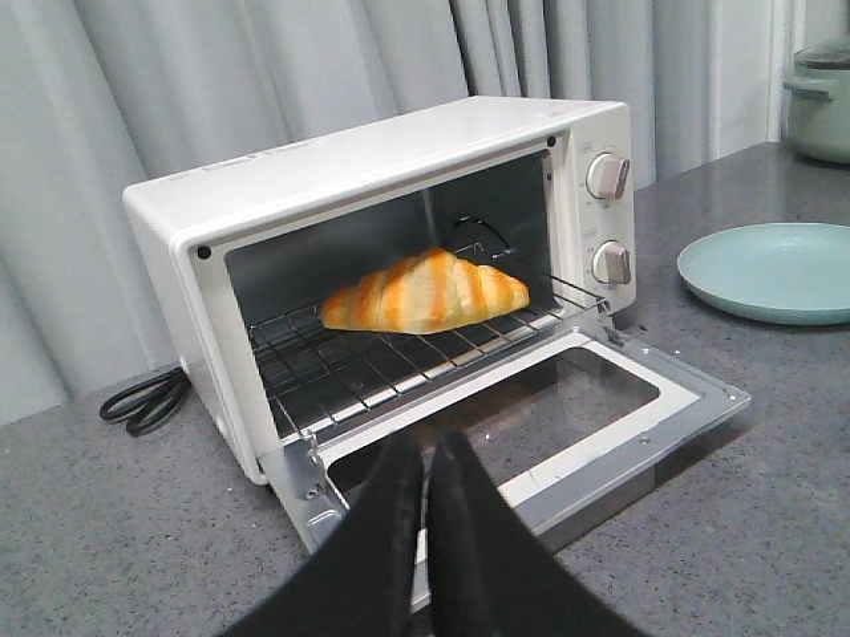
- Using a camera-centered coordinate system with x forward, y left, z up, where is the bread, in centimetres?
= (45.7, -0.5, 0.0)
